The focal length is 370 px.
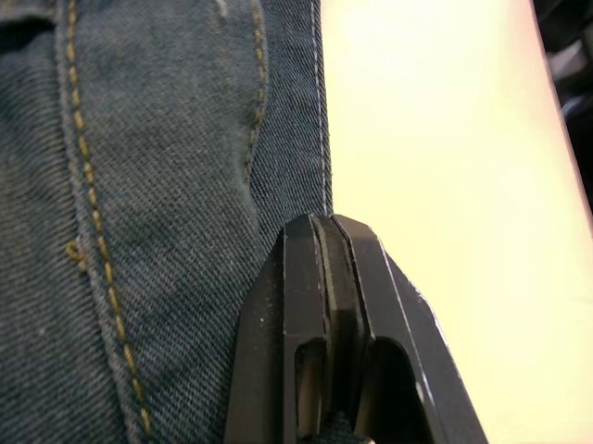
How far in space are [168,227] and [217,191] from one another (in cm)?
1.4

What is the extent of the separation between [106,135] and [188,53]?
0.100 ft

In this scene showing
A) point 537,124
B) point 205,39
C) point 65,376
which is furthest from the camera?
point 537,124

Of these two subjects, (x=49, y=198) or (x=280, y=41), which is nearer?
(x=49, y=198)

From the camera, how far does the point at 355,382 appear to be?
0.060m

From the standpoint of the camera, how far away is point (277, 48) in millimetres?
114

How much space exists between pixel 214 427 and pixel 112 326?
0.087 ft

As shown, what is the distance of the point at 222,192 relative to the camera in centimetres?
8.6

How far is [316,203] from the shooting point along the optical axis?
0.101 m

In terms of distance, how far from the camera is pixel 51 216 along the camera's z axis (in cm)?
7.1

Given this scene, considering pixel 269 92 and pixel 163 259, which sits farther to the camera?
pixel 269 92

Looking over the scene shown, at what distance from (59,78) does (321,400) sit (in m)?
0.081

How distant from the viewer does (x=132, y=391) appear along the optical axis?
66 millimetres

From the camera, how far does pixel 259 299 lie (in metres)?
0.062

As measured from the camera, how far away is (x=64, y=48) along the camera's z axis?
0.249 ft

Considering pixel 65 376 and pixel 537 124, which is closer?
pixel 65 376

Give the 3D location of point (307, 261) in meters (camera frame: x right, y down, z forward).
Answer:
(0.002, 0.007, 0.066)

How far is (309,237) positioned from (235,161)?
0.034 meters

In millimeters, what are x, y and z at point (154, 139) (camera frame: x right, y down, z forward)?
(-31, -18, 80)

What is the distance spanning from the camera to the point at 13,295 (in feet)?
0.215

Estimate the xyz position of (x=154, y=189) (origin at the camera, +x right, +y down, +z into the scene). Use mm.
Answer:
(-30, -7, 78)

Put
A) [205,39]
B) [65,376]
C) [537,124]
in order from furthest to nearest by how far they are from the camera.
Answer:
[537,124] > [205,39] > [65,376]

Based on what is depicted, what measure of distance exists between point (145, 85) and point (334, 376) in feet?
0.237
